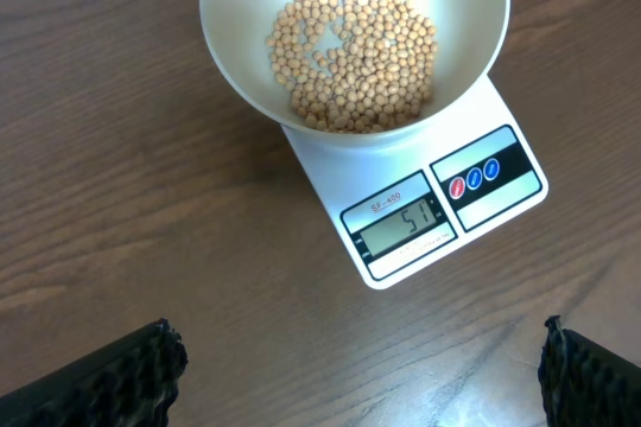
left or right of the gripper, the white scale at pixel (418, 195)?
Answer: Right.
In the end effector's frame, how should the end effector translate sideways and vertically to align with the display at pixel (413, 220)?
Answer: Right 3.4cm, down 5.1cm.
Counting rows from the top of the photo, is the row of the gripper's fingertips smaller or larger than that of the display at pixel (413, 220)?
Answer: Larger.
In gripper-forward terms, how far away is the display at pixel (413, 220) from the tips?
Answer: 17.2cm.
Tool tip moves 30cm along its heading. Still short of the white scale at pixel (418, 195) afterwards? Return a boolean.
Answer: False
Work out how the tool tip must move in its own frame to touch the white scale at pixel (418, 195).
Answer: Right 3.7cm, down 3.6cm, forward 18.1cm.
